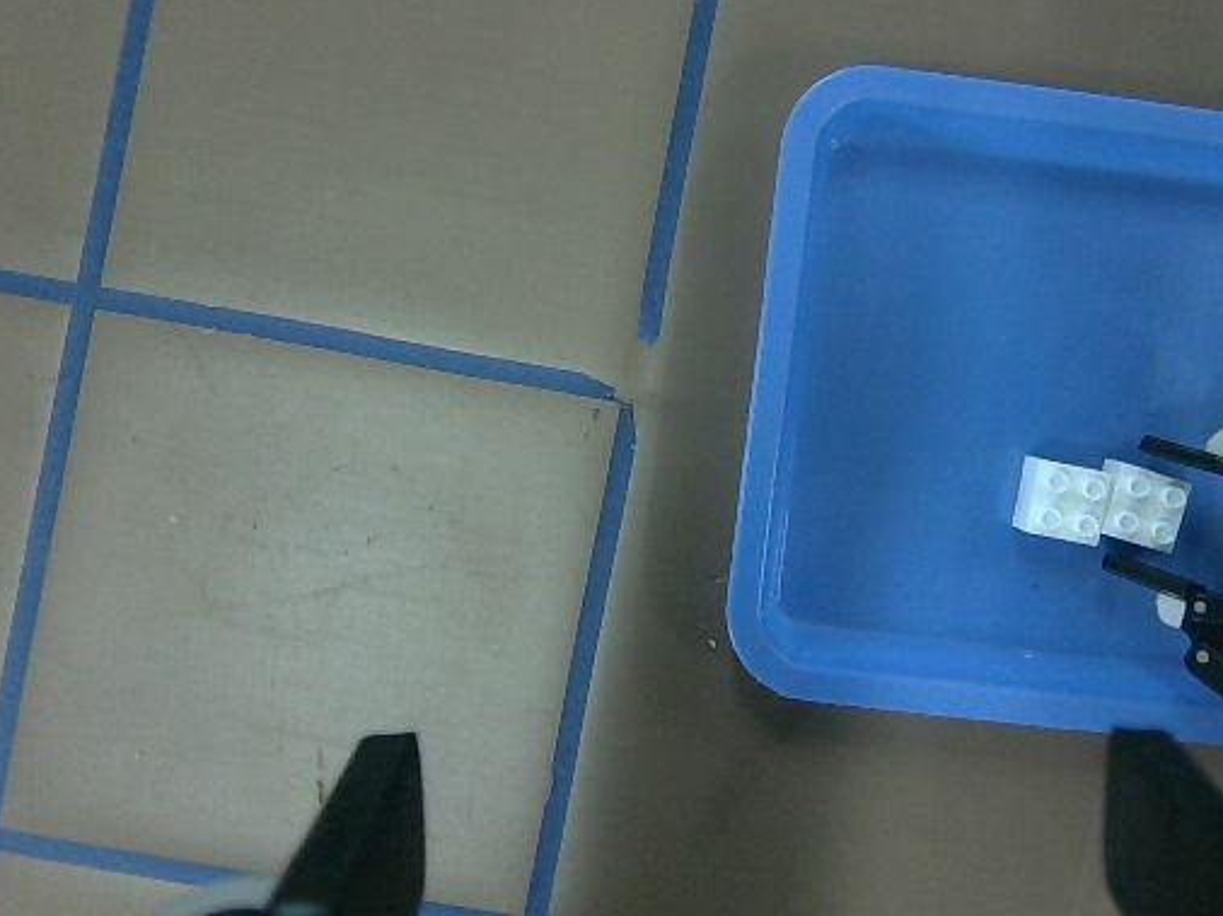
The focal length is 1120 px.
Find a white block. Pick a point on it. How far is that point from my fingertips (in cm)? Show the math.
Where the fingertips would meet: at (769, 742), depth ~ 16.0 cm
White block: at (1059, 503), depth ~ 48.0 cm
Ahead = object depth - fingertip depth = 48.0 - 16.0 = 32.0 cm
Right of the fingertips ~ 14.9 cm
Down from the fingertips ~ 1.2 cm
Distance = sqrt(ahead**2 + right**2 + down**2) = sqrt(32.0**2 + 14.9**2 + 1.2**2) = 35.3 cm
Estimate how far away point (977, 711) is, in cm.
46.4
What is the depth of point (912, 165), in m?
0.494
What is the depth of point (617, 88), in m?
0.492
